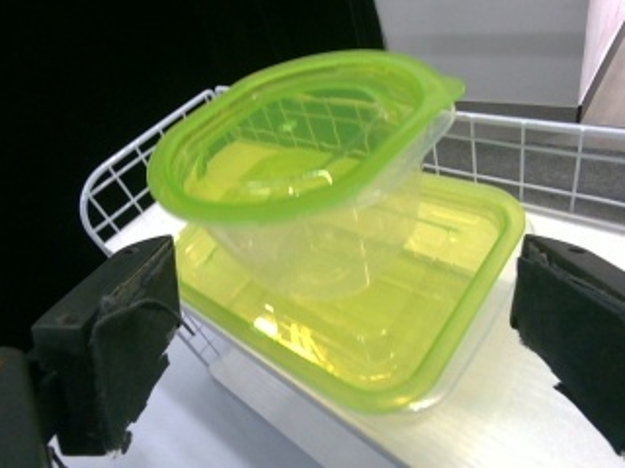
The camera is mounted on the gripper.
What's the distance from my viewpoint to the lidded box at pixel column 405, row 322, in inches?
6.0 in

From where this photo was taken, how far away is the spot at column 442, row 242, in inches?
6.8 in

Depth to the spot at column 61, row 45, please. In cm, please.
99.9 cm

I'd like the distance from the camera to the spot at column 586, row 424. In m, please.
0.152 m

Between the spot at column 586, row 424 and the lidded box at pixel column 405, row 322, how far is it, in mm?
75 mm

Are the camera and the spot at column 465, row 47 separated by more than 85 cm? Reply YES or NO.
YES

